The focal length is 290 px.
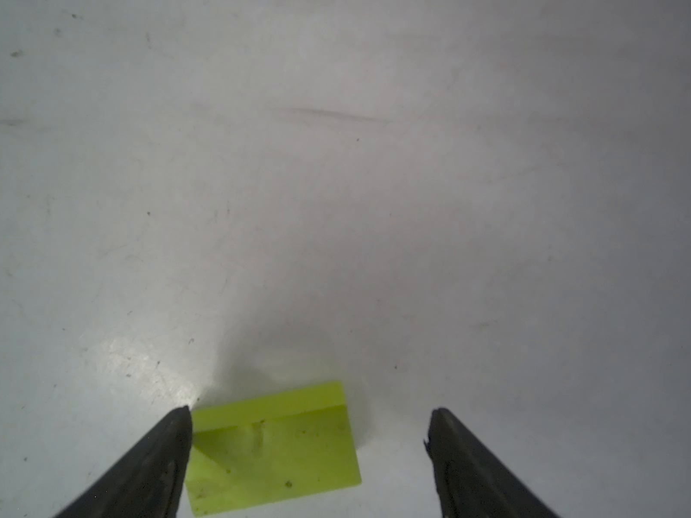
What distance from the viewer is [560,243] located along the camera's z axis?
0.365 feet

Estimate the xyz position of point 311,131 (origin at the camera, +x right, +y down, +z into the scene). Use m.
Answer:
(-0.012, -0.040, 0.096)

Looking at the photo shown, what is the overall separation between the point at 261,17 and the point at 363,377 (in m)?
0.120

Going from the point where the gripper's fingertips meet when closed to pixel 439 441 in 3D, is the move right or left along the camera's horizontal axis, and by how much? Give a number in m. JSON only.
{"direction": "right", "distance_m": 0.039}

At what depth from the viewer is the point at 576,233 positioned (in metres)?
0.112

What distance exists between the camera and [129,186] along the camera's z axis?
89mm

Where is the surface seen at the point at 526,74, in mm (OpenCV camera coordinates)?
(59, -57, 104)

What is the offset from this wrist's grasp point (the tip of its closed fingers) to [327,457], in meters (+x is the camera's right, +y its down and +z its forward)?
(0.005, 0.013, 0.005)

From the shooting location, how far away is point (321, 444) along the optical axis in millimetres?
99

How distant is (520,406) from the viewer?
0.117 meters

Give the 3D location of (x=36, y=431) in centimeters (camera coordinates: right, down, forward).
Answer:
(-11.6, 6.1, 9.5)

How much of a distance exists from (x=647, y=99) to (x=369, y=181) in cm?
9.6

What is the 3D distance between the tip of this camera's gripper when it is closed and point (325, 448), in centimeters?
1.2

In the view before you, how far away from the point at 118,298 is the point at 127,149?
0.158 ft

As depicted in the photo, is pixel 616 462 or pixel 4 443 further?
pixel 616 462

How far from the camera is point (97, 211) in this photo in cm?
8.9

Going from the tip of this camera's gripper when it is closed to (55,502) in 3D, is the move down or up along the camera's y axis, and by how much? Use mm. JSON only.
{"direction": "down", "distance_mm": 38}

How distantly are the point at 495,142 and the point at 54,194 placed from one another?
150 mm

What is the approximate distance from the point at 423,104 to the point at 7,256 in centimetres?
15.1

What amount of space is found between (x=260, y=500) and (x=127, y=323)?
0.244ft

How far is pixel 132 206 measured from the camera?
9.0 centimetres

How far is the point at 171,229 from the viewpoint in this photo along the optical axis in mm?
93

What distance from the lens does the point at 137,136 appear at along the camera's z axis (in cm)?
8.8
